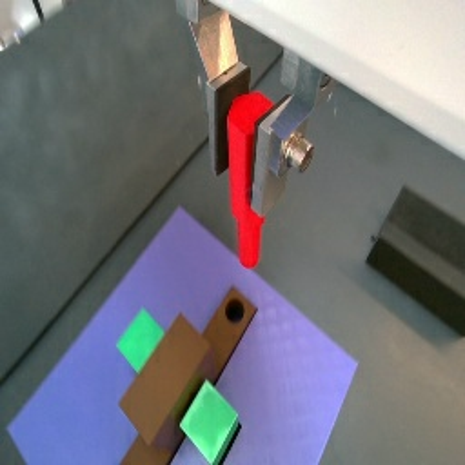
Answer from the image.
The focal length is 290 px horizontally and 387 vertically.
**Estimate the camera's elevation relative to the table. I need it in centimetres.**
About 33 centimeters.

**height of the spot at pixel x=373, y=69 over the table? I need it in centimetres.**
About 29 centimeters.

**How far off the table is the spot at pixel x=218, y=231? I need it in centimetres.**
About 0 centimeters.

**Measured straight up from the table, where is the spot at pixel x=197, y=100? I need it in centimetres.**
About 4 centimeters.

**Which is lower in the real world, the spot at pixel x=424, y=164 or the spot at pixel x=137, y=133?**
The spot at pixel x=424, y=164.

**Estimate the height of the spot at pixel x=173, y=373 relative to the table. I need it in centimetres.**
About 13 centimeters.

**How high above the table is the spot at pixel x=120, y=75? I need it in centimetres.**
About 10 centimeters.

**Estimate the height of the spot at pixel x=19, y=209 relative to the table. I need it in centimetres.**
About 8 centimeters.

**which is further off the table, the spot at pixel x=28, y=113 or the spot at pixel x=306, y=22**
The spot at pixel x=306, y=22.

